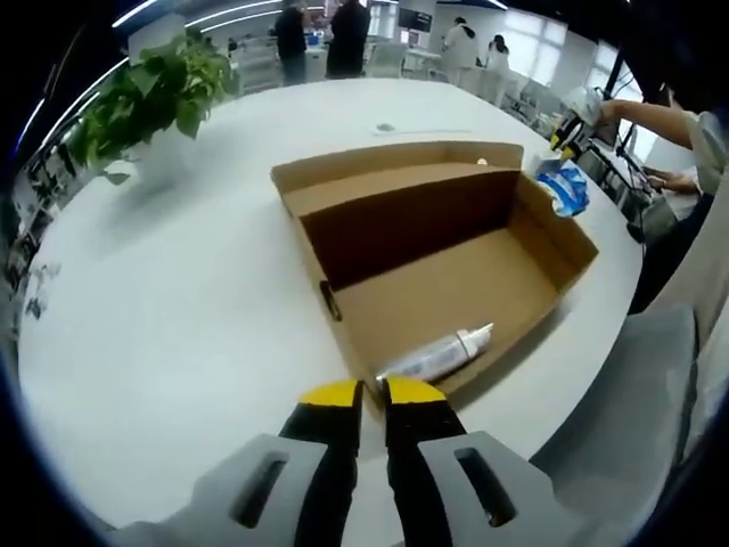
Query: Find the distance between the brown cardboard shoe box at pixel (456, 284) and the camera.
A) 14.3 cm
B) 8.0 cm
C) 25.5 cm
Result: C
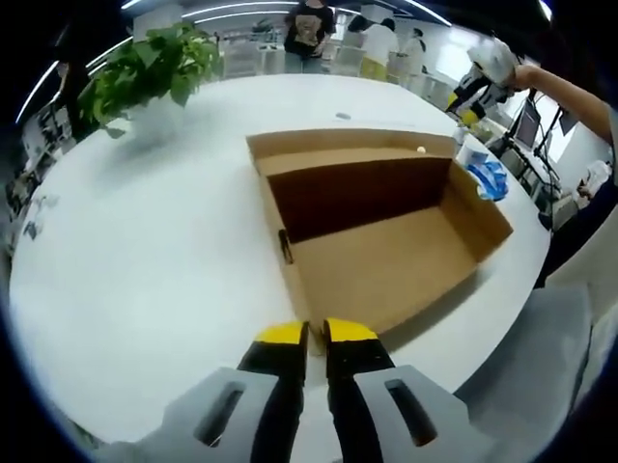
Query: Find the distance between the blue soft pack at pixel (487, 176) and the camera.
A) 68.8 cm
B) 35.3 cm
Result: B
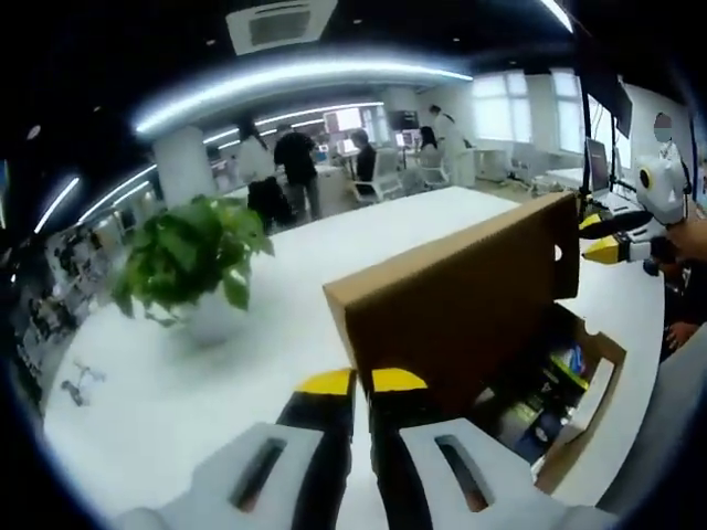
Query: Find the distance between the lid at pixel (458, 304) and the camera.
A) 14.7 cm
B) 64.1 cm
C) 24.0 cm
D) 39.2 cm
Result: A
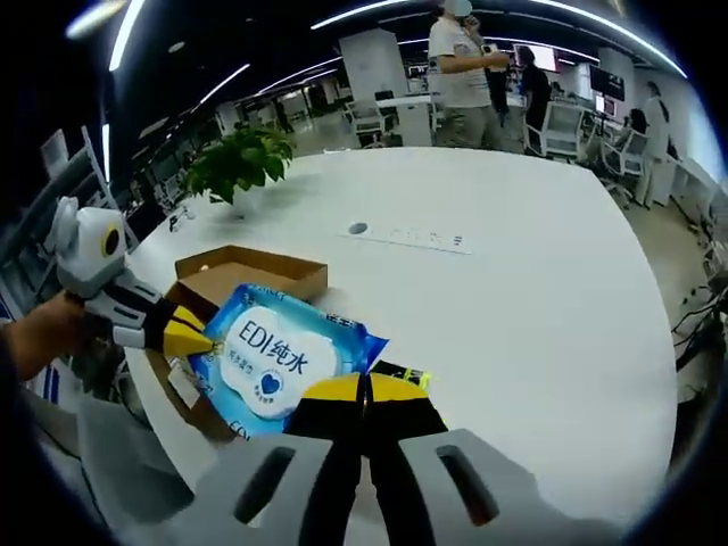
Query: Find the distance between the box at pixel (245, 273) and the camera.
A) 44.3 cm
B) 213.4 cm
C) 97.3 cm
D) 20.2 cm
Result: A
